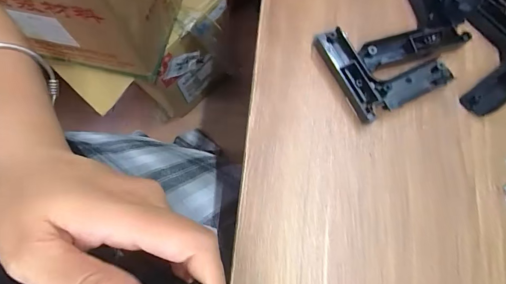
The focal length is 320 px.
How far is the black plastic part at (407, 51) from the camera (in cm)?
22.9
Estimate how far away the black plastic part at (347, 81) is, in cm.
22.6
